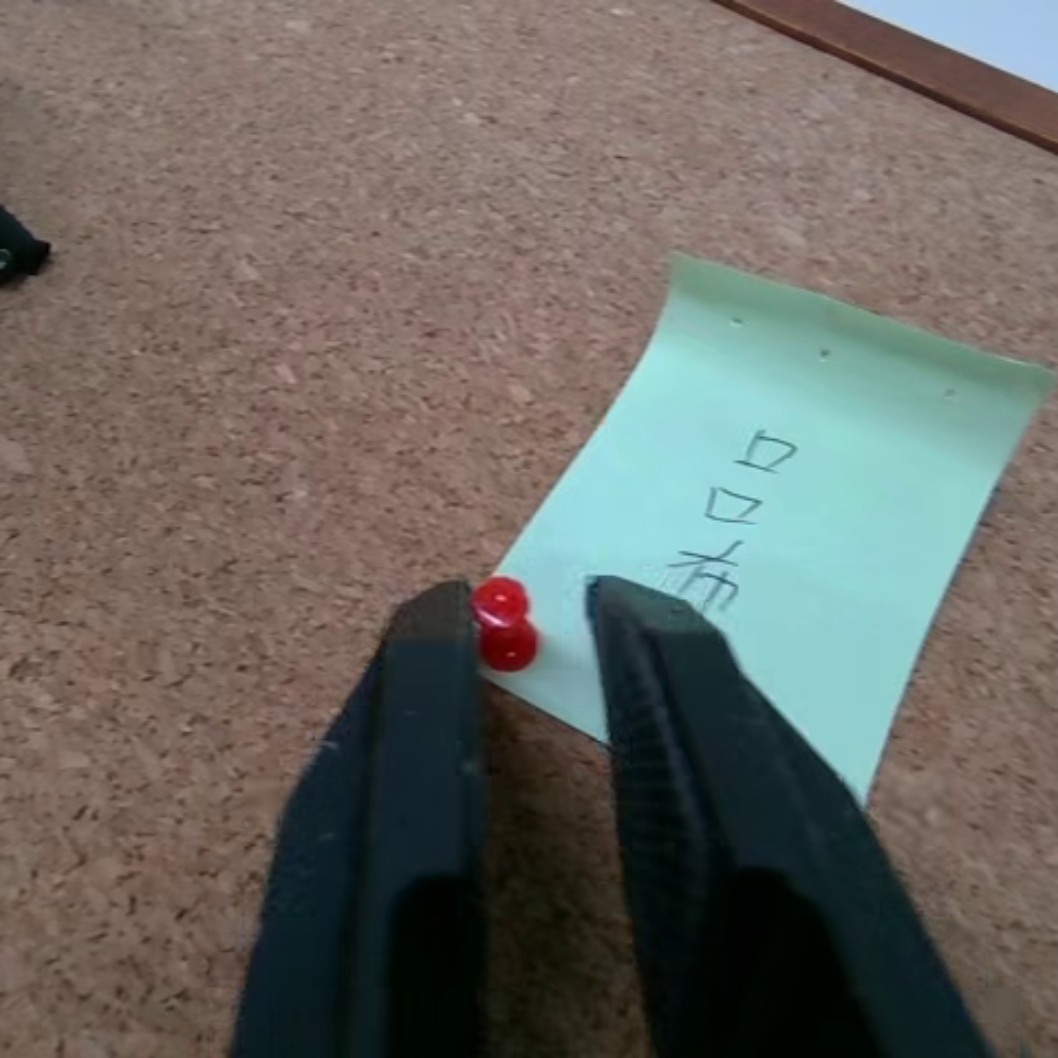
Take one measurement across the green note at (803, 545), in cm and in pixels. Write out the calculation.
Physical size ≈ 5.1 cm
Edges: (584, 446), (935, 605)
Apparent size = √((935 − 584)² + (605 − 446)²) = 385 px
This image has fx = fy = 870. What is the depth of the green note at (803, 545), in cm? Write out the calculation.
Depth = focal length × physical size / apparent size = 870 × 5.1 / 385 = 11.5 cm
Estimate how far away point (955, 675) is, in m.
0.107
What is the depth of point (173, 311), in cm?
14.1
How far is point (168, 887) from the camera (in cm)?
9.2
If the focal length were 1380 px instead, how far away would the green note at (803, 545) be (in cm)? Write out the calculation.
Depth = focal length × physical size / apparent size = 1380 × 5.1 / 385 = 18.3 cm
